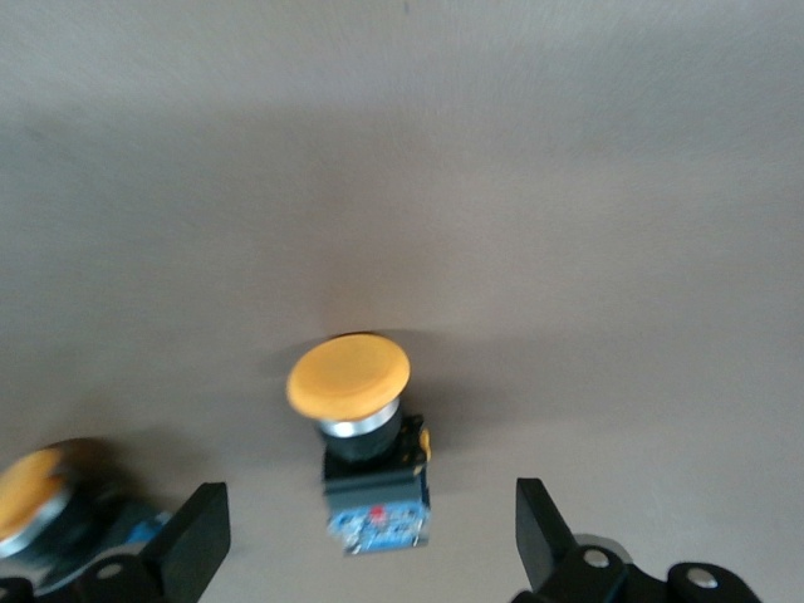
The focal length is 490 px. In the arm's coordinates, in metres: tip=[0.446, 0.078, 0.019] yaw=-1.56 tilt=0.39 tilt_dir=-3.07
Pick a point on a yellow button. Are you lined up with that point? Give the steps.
Yellow button: pixel (349, 376)
Going straight down, the gripper lands at: (375, 489)
Gap right in the picture ≈ -0.007 m
Gap up in the picture ≈ 0.040 m
Picture right, in the arm's axes = (cos(yaw), sin(yaw)) = (cos(-1.56), sin(-1.56)) = (0.011, -1.000)
Picture up, in the arm's axes = (-sin(yaw), cos(yaw)) = (1.000, 0.011)
Move = gap right × picture right + gap up × picture up = -0.007 × (0.011, -1.000) + 0.040 × (1.000, 0.011) = (0.040, 0.007) m
Target = tip + move = (0.446, 0.078) + (0.040, 0.007) = (0.486, 0.085) m
Distance to move = √(0.040² + 0.007²) = 0.041 m
Lined up (within 0.02 m)? 0.041 ≥ 0.02, so no
